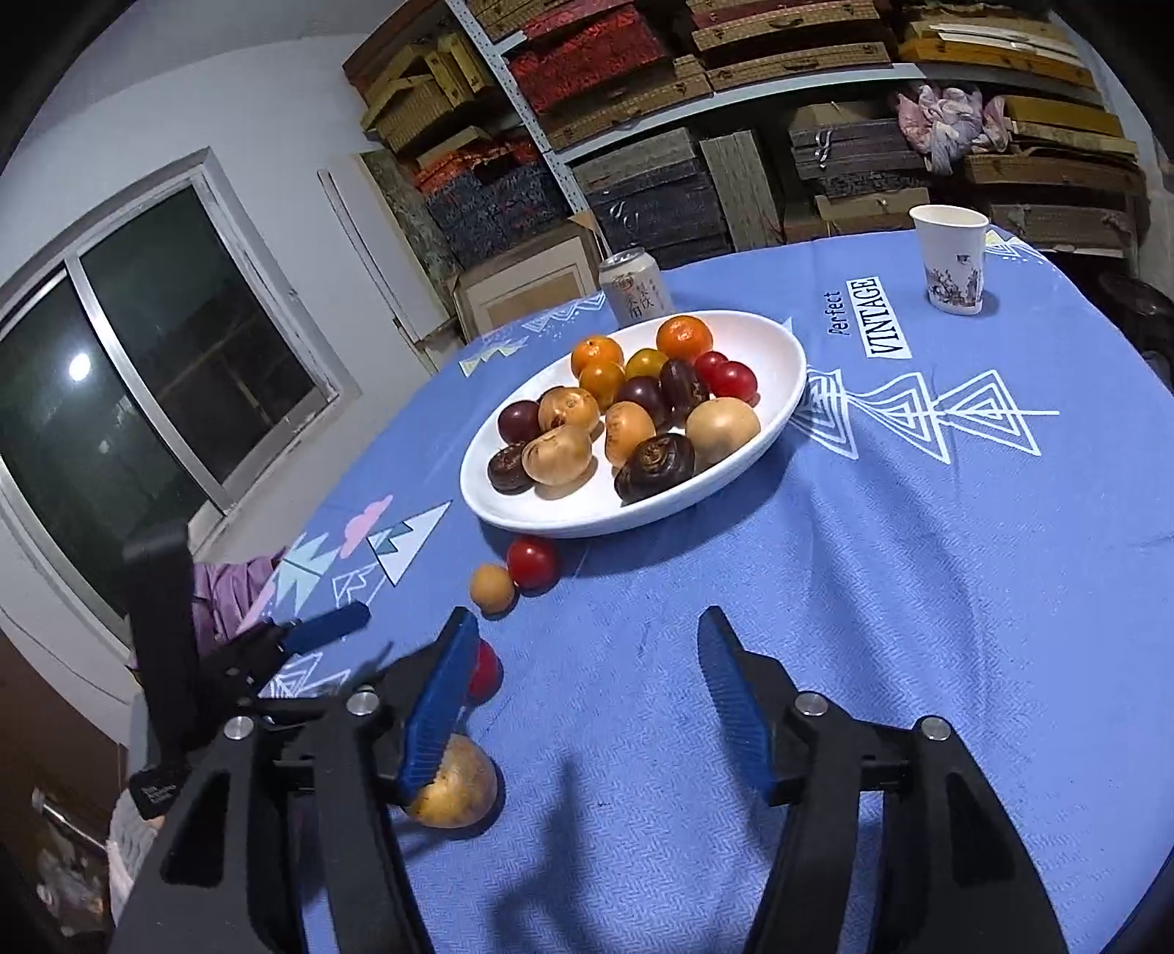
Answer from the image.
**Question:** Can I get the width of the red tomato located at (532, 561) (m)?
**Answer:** approx. 0.029 metres

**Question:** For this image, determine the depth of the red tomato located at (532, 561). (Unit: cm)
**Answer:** approx. 24.7 centimetres

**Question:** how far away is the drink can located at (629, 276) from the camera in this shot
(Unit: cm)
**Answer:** approx. 41.8 centimetres

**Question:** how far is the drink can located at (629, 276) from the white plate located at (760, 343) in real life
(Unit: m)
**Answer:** approx. 0.178 metres

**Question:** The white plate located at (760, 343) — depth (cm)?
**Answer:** approx. 30.8 centimetres

